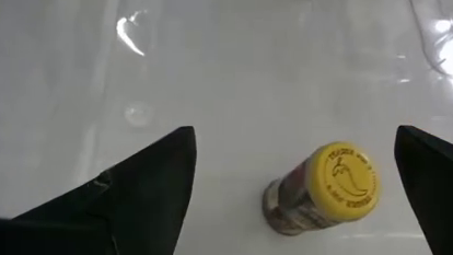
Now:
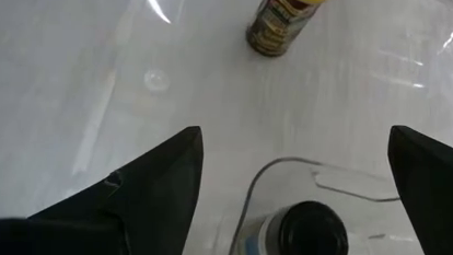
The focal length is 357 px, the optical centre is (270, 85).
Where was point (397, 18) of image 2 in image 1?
[424, 121]
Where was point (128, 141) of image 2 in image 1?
out of view
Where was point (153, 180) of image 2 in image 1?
on the gripper
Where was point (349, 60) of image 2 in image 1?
[386, 202]
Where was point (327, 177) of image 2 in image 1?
out of view
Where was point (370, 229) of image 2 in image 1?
out of view
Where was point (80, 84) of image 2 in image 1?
out of view
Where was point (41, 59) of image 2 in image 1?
out of view
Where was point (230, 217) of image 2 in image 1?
out of view
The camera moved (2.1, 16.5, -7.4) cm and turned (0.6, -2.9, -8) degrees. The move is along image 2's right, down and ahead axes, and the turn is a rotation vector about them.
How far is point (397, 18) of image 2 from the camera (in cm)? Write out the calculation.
In image 1: (424, 121)
Lens distortion: small
With the camera's turn undone = (424, 121) rotated by (-0.6, 2.9, 8) degrees = (439, 149)
Shift in y = 149 - 18 = 131 px
Pixels from centre = 149 - 85 = 64 px
Depth = (focal length * move down - pixels from centre * move ahead) / shift = (357 * 16.5 - 64 * (-7.4)) / 131 = (5890.5 - (-473.6)) / 131 = 6364.1 / 131 = 48.6 cm
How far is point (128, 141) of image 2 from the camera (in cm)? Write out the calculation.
In image 1: out of view, so can't triangulate
Depth ≈ 29.8 cm
